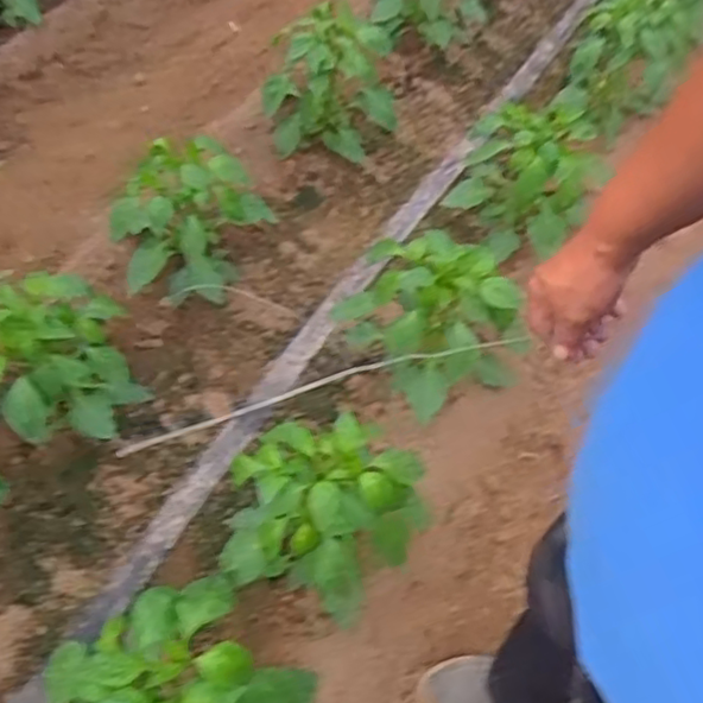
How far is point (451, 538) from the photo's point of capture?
136.1 centimetres

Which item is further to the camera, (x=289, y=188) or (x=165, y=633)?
(x=289, y=188)

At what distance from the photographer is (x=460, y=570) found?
1.32 meters

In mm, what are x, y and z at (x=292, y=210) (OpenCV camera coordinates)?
(-139, -333, 1776)

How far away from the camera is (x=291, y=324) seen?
161.1 cm

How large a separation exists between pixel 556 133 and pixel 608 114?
40.3cm

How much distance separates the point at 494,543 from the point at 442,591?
136 mm

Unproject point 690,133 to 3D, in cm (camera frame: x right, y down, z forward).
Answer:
(22.7, -14.6, 50.3)

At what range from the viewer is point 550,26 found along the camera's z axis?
2.27 meters

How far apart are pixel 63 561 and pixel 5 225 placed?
2.762 feet

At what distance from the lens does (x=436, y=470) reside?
135.6cm

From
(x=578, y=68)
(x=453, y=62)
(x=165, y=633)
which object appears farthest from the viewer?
(x=453, y=62)

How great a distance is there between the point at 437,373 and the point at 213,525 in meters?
0.50

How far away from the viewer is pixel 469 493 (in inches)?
54.63

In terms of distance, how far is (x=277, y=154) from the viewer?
71.79 inches

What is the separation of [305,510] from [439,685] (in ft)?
1.33

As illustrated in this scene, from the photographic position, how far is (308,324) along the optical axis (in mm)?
1577

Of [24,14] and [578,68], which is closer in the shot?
[578,68]

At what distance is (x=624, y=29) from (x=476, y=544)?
4.079 ft

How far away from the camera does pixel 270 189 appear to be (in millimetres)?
1800

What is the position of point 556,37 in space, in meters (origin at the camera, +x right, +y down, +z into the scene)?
(0.605, -0.928, 2.217)

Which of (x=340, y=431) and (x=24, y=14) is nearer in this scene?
(x=340, y=431)

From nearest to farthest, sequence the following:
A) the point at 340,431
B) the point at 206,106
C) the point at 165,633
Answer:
the point at 165,633
the point at 340,431
the point at 206,106
